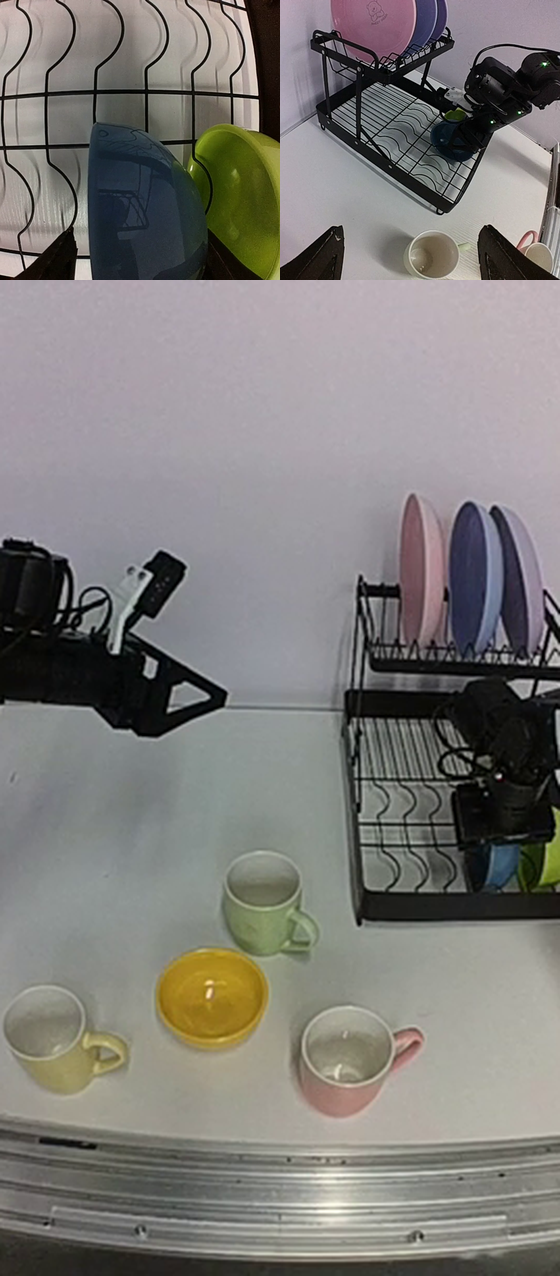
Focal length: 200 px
how much do i slide the jaws over and up or down so they're lined up on the pale green mug at (431, 257)
Roughly is fine. Reply in plain English.
Lining up the fingers on the pale green mug at (431, 257) means moving them 4 centimetres to the right and 27 centimetres down.
How far is the rack at (399, 169) from where the picture was taken? Roughly is fine. Reply in plain English.
Along the camera's viewing axis, the rack at (399, 169) is 39 centimetres out.
From the wrist camera, does the rack at (399, 169) show up left or right of the gripper? Reply in plain English.
With respect to the fingers, the rack at (399, 169) is located on the left.
Along the gripper's pointing direction, would the pale green mug at (431, 257) lie beyond a 30 centimetres advance? Answer yes or no.
no
